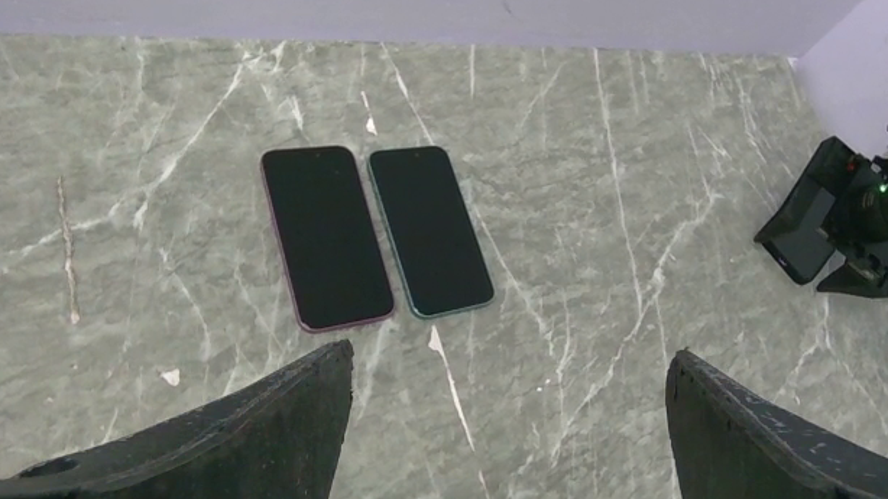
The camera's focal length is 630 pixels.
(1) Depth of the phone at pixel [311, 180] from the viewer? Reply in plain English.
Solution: From the lens, the phone at pixel [311, 180] is about 18.8 inches away.
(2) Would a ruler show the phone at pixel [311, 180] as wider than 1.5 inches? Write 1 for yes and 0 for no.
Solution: 1
